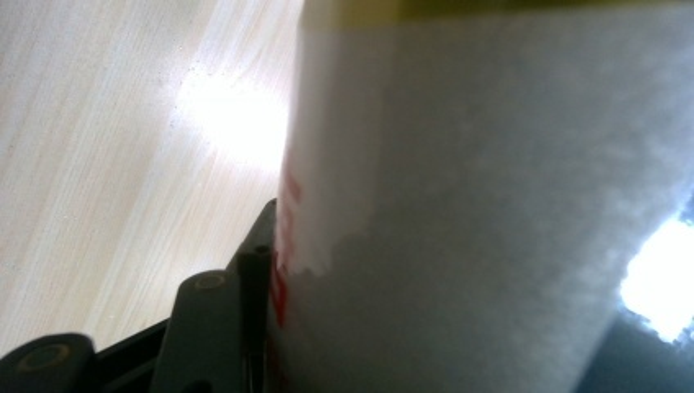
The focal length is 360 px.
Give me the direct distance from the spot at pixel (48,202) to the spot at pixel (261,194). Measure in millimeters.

About 268 mm

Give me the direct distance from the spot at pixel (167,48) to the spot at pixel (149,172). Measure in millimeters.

About 76 mm

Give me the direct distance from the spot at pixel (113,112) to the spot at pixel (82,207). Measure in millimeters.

About 52 mm

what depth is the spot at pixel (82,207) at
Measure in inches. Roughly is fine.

About 7 in

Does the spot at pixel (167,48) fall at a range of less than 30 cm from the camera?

Yes

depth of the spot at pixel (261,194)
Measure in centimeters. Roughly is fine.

About 43 cm

